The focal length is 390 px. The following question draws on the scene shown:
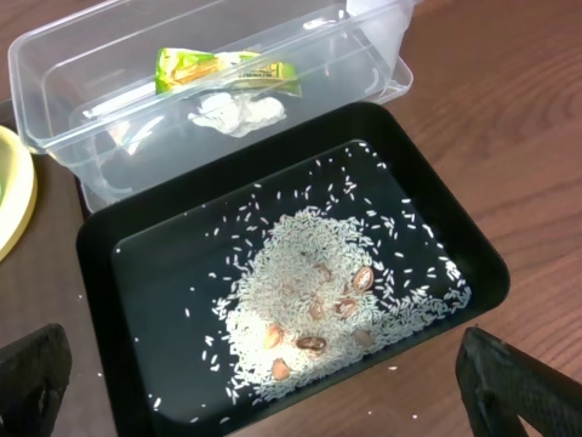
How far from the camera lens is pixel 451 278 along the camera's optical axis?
0.298 meters

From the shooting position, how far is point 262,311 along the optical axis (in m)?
0.294

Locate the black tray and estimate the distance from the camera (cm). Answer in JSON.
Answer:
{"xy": [457, 262], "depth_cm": 30.1}

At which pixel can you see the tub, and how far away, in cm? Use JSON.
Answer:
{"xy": [56, 73], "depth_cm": 32.0}

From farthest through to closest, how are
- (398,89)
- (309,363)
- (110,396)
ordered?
(398,89) > (309,363) > (110,396)

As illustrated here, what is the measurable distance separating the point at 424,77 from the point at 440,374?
0.263m

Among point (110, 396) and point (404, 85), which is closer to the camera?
point (110, 396)

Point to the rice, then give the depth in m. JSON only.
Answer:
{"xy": [311, 291], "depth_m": 0.298}

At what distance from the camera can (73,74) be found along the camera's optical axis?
0.332 metres

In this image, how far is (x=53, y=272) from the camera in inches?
12.43

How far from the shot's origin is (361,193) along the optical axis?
331 millimetres

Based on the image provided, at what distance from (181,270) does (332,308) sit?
12.3 cm

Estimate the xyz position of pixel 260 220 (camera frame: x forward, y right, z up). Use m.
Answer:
(0.326, -0.026, -0.002)

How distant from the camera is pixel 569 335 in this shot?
27.9 cm

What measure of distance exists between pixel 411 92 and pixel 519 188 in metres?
0.125

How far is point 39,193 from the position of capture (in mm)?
350

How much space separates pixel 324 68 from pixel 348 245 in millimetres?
149

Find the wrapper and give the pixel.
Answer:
(222, 64)

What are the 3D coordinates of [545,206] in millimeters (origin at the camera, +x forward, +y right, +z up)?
(319, 195, 9)

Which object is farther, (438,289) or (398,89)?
(398,89)

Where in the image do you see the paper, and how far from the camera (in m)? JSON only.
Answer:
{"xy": [234, 112], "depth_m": 0.337}

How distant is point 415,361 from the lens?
0.908ft
